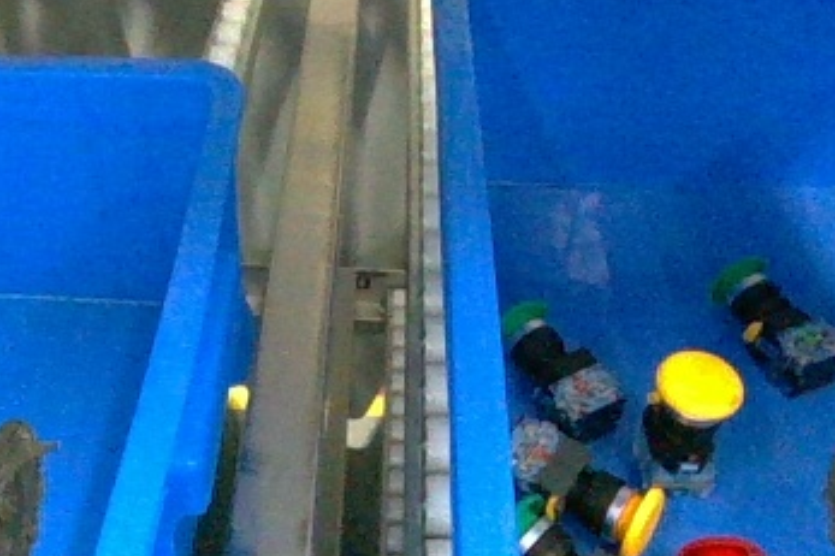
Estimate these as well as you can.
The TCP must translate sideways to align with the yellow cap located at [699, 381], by 170 millimeters to the right.
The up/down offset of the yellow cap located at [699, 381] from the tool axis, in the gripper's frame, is 228 millimeters down.
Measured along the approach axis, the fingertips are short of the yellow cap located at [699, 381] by 301 millimeters.
